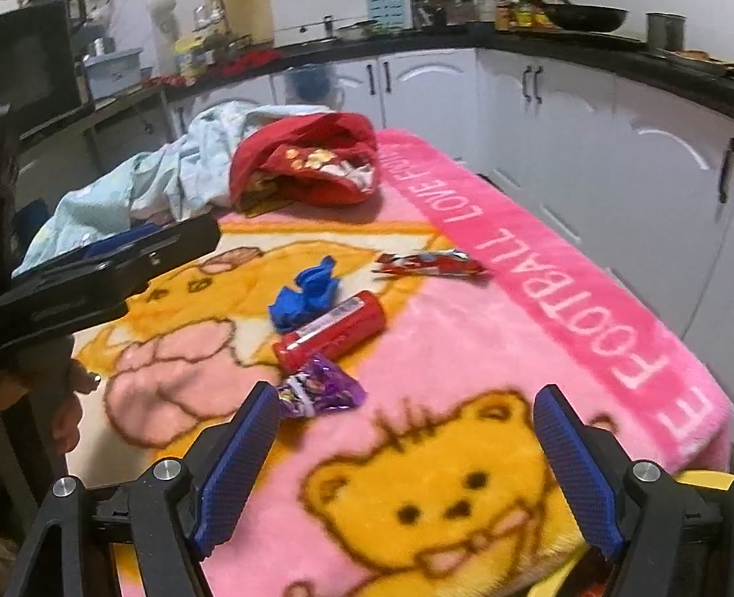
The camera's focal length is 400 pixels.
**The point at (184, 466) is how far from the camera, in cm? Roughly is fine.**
8 cm

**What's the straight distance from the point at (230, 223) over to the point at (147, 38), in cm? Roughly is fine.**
151 cm

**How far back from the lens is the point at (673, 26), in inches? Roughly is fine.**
26 in

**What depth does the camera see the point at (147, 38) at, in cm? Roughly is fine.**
127 cm

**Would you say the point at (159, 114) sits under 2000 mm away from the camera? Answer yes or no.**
yes

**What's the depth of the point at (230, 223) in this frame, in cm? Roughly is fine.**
53 cm

